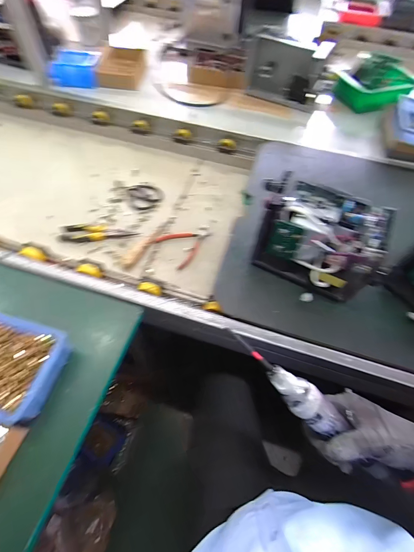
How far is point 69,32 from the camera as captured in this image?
1054 millimetres

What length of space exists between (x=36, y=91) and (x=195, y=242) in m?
0.83

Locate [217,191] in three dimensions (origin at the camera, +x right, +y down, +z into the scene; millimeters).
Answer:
(30, -242, 775)

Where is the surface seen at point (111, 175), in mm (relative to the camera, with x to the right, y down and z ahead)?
(-284, -299, 804)

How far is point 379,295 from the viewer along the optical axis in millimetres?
526

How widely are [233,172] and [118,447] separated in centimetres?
104.0

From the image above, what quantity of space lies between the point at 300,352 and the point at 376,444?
0.18 metres

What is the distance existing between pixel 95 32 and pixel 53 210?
0.83 metres

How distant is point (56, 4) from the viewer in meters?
1.01

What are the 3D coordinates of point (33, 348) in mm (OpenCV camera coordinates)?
(-279, 117, 436)

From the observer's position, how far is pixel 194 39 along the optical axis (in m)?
1.11

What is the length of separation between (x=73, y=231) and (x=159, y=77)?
0.71m

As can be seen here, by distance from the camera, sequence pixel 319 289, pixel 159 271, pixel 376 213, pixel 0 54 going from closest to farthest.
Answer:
pixel 376 213, pixel 319 289, pixel 159 271, pixel 0 54

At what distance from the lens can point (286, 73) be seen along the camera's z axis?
86.9cm

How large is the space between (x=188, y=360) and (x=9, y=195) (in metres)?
0.68

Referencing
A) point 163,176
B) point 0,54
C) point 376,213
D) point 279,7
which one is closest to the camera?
point 376,213

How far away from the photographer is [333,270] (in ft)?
1.61

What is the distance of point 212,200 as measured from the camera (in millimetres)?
762

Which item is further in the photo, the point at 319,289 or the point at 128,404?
the point at 128,404

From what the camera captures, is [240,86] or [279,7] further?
[279,7]

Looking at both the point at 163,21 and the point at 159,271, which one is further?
the point at 163,21

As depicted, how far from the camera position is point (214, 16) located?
3.377 feet

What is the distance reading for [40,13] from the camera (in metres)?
1.03
